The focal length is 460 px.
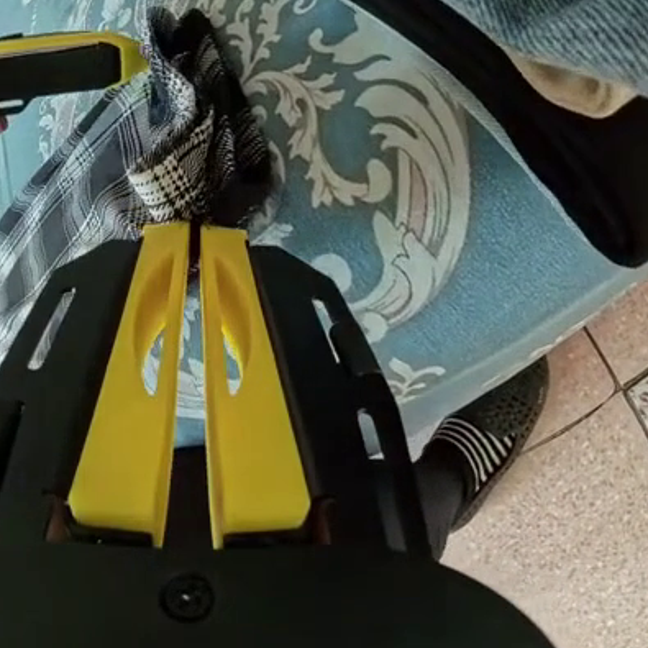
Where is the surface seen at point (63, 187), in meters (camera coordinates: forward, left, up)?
(0.366, 0.240, 0.125)

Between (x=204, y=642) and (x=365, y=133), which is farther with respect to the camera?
(x=365, y=133)

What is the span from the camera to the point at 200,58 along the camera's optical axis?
26.7 cm

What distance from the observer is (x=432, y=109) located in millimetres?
208

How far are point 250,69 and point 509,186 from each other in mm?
181

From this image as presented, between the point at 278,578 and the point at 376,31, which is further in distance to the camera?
the point at 376,31

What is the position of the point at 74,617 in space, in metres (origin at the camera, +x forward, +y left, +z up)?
(0.043, 0.026, -0.036)

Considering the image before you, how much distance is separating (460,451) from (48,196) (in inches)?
27.51

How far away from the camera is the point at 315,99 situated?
24.3 centimetres

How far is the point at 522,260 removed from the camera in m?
0.207

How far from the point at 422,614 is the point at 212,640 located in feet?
0.085

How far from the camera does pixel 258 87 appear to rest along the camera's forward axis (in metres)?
0.264

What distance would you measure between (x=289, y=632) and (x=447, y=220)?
0.192 meters

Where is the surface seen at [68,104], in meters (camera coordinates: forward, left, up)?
(0.403, 0.269, 0.237)

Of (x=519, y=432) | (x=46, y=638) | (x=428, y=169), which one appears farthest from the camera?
(x=519, y=432)

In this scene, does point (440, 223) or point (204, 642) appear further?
point (440, 223)

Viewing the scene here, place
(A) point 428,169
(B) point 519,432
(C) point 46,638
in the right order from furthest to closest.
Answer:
(B) point 519,432 > (A) point 428,169 > (C) point 46,638

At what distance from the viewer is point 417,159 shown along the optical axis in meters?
0.212

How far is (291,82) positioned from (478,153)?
0.123 metres

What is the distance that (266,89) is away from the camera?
0.261 meters

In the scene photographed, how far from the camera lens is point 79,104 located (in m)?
0.390

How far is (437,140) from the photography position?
20.7cm

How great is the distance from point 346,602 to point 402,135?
20.8cm
